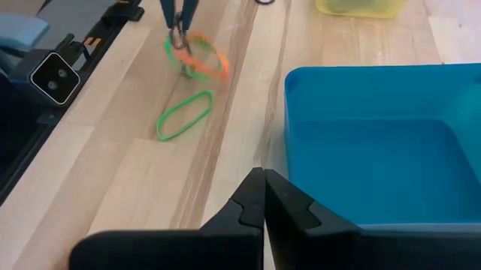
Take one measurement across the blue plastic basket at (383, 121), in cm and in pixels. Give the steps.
True size ≈ 13.3 cm
Edges: (382, 67), (384, 224)
Apparent size = √((384 - 382)² + (224 - 67)²) = 157 px
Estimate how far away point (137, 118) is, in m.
0.27
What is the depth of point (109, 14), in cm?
35.7
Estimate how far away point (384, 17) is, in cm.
33.6
